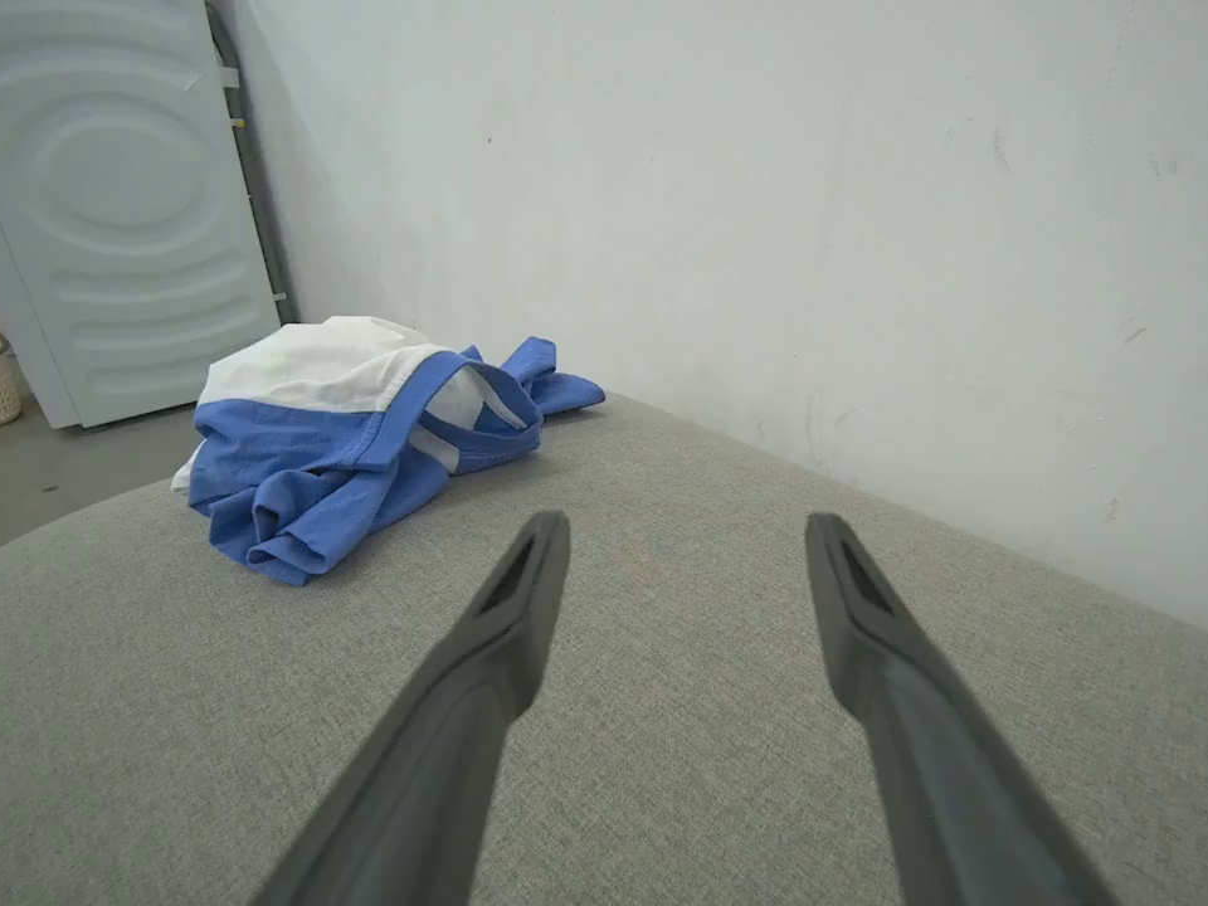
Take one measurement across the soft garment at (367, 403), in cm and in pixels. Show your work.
Physical span ≈ 13.0 cm
Edges: (320, 324), (425, 502)
Span in the image = √((425 − 320)² + (502 − 324)²) = 207 px
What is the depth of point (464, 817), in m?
0.068
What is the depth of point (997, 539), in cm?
51.3
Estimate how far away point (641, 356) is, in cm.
74.4
